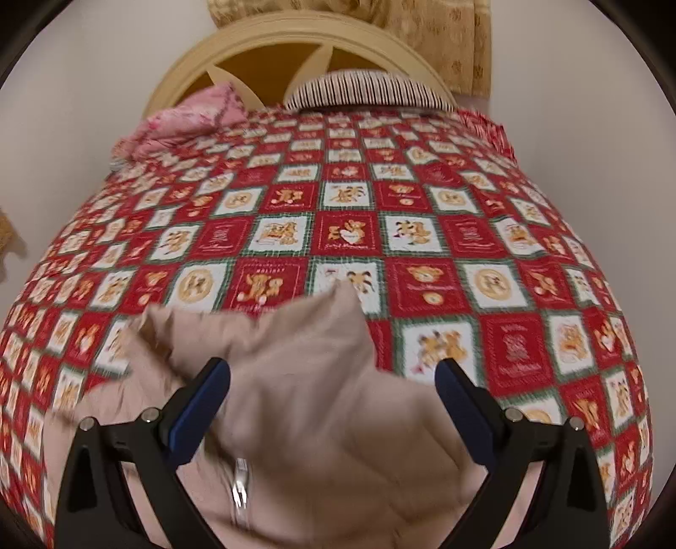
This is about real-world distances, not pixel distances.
The estimated distance from the point at (x=353, y=449) to the point at (x=228, y=191) is 472 millimetres.
Weighing the point at (x=330, y=246) against the point at (x=431, y=191) for camera distance, the nearer is the point at (x=330, y=246).
In this image, the point at (x=221, y=125) is behind the point at (x=228, y=191) by roughly 372 millimetres.
